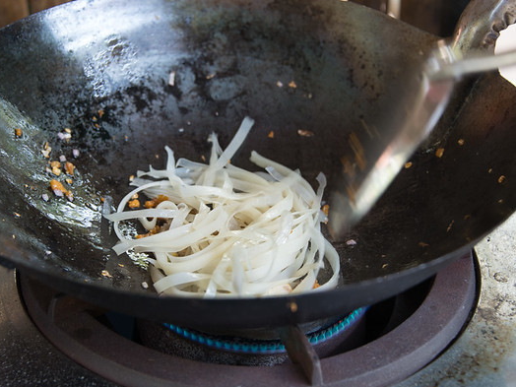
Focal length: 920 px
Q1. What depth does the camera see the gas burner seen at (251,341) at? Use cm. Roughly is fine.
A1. approx. 58 cm

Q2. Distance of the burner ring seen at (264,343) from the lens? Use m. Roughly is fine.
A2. approx. 0.57 m

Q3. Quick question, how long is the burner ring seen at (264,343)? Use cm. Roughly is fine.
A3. approx. 12 cm

